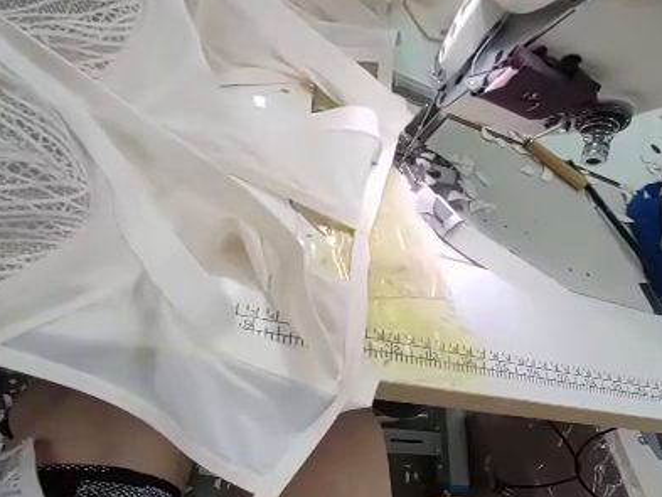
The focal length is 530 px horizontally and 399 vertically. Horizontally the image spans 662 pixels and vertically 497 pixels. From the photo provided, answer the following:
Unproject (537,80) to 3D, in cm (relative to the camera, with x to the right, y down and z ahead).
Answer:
(9.5, -9.7, 28.1)

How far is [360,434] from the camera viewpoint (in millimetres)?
442

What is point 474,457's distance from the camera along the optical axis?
3.213ft

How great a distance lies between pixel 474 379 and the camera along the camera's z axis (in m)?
0.29

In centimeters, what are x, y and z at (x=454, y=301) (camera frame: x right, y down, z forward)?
(7.6, 4.2, 33.2)

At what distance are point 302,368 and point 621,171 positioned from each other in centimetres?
45.4

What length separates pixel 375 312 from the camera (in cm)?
29.7

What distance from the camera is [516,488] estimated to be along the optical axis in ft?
2.83

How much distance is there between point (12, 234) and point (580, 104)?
266 mm

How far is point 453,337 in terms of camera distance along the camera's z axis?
31.1 centimetres

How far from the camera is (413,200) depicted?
36.6 cm

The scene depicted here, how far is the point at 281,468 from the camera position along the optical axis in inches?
8.30

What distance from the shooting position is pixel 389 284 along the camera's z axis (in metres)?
0.32

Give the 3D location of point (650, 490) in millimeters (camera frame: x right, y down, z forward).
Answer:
(569, 547, 795)
